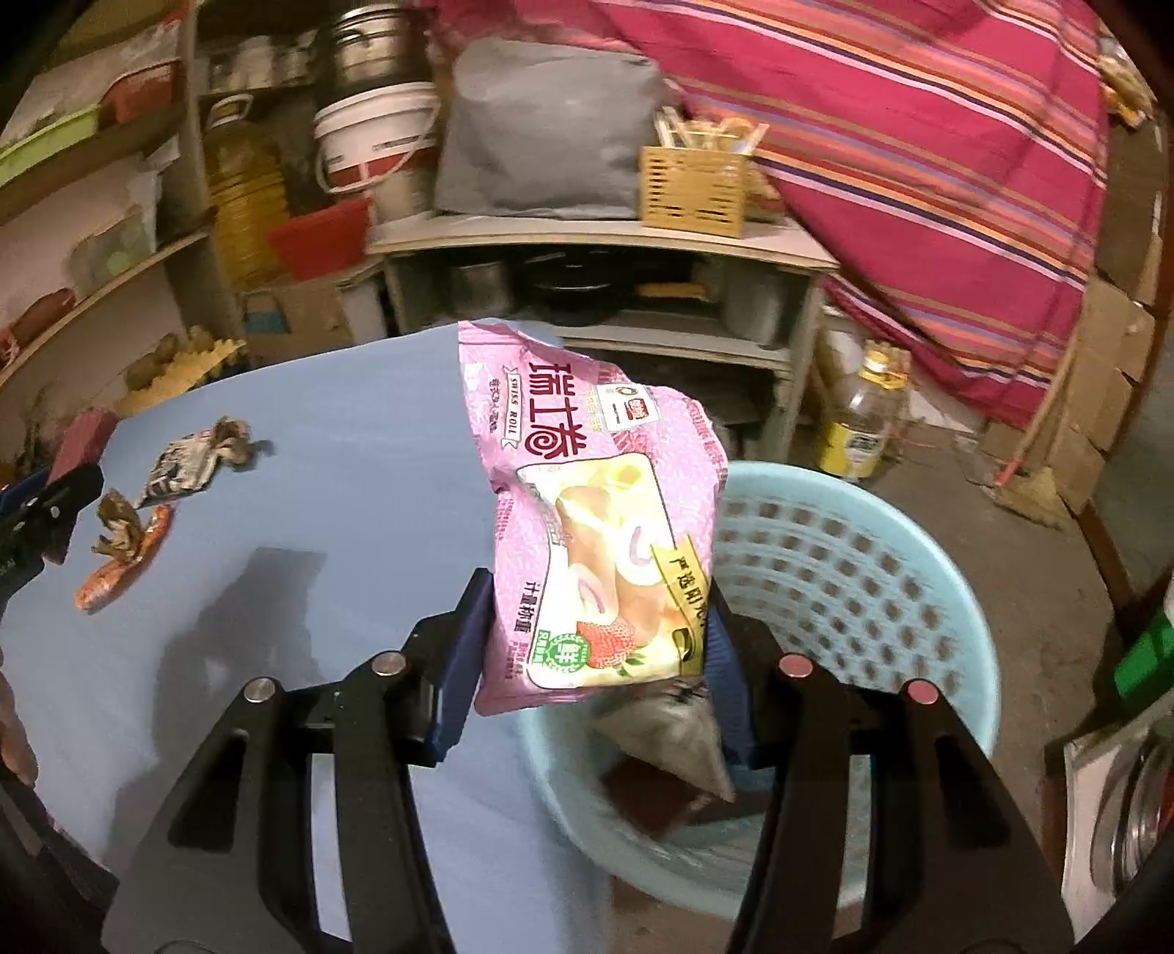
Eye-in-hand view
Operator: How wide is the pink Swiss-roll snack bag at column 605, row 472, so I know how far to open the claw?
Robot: approx. 57 millimeters
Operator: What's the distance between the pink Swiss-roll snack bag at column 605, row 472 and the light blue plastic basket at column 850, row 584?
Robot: approx. 254 millimeters
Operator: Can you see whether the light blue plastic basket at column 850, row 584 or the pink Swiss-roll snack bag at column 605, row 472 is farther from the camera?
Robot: the light blue plastic basket
